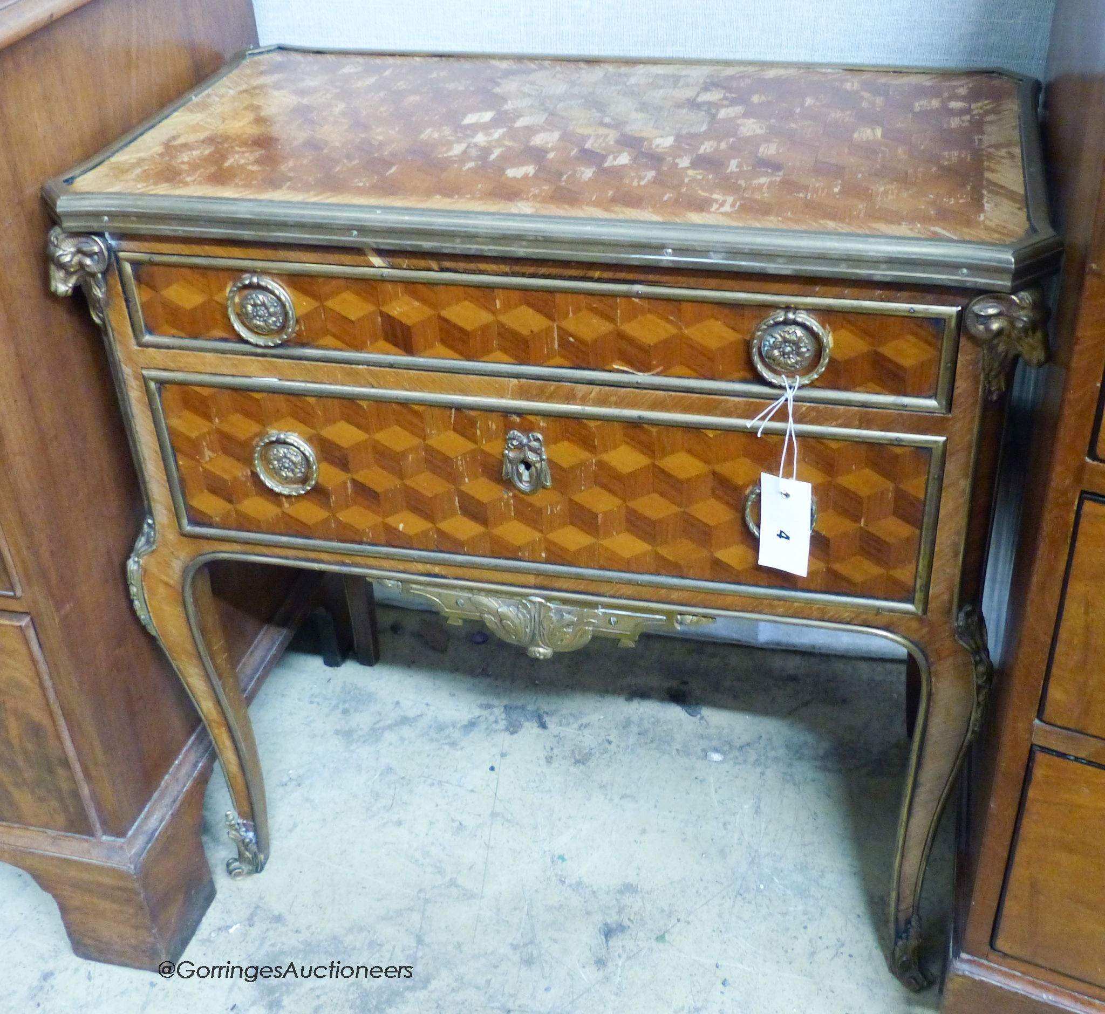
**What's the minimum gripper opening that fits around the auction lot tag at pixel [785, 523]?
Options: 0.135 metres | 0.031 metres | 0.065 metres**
0.031 metres

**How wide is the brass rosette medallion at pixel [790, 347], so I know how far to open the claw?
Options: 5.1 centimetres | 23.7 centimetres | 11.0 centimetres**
5.1 centimetres

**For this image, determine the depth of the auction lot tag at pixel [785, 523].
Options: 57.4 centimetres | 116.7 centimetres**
116.7 centimetres

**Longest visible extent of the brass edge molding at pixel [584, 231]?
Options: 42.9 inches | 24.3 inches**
24.3 inches

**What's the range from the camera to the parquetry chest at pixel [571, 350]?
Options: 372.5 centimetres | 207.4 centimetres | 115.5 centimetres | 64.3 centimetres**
115.5 centimetres

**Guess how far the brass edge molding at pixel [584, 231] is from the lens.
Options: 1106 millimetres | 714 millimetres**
1106 millimetres

